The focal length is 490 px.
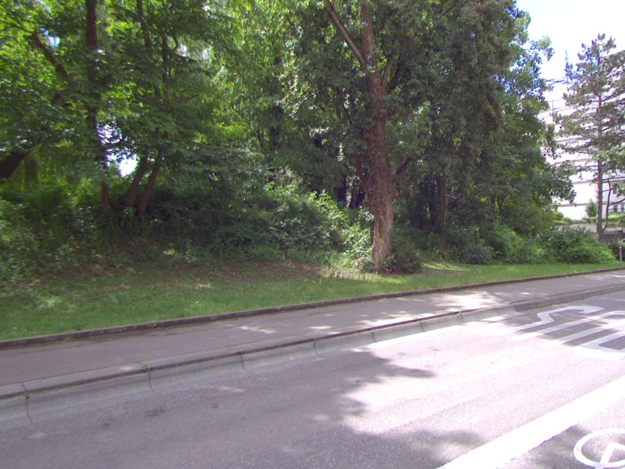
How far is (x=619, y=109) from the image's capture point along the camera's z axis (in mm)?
26662

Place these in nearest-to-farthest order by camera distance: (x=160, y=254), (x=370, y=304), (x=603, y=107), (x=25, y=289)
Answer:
1. (x=370, y=304)
2. (x=25, y=289)
3. (x=160, y=254)
4. (x=603, y=107)

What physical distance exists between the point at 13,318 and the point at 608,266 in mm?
16270

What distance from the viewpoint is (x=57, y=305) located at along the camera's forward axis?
8.95 meters

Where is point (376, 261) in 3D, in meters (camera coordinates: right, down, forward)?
(1.86, 0.74, 13.95)

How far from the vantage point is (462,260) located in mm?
18827

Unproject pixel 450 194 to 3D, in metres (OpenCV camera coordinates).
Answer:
(6.80, -1.88, 23.67)

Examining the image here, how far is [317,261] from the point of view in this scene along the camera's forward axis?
46.4 ft

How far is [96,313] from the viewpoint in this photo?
7.63 metres

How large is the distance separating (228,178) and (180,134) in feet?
9.10

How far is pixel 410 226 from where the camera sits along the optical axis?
69.8 ft

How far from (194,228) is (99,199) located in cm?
256

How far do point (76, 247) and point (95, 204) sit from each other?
1765 millimetres

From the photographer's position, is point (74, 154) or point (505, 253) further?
point (505, 253)

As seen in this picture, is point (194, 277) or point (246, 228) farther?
point (246, 228)

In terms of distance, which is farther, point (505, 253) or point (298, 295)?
point (505, 253)

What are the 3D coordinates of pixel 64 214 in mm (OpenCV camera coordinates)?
(-6368, -502, 13159)

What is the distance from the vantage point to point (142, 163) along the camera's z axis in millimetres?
14080

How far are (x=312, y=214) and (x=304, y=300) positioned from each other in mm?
7617

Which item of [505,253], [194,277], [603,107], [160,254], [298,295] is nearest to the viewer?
[298,295]

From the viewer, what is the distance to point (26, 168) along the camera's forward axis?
75.2ft

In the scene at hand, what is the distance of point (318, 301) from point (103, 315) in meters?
3.34

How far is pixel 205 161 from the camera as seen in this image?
11.7 m
